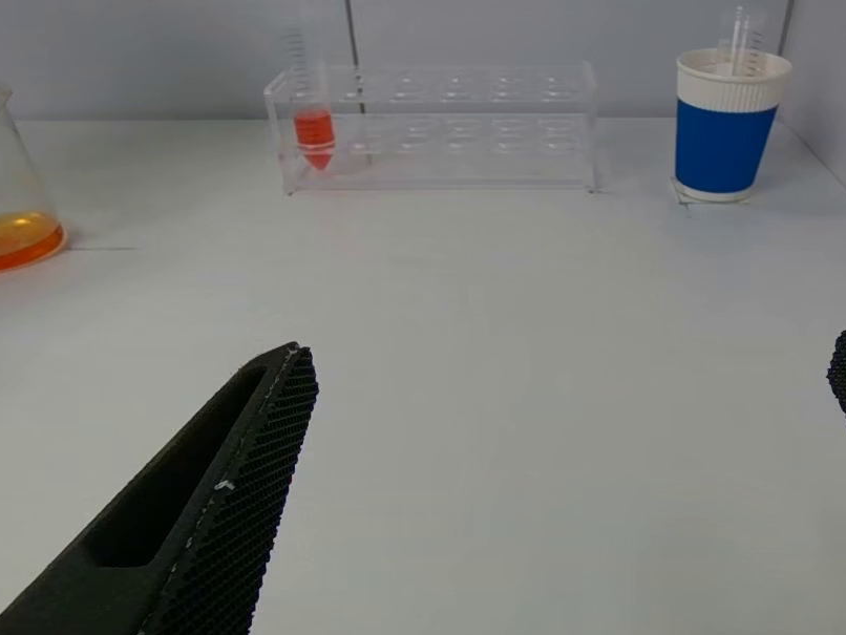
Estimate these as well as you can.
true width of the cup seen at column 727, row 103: 62 millimeters
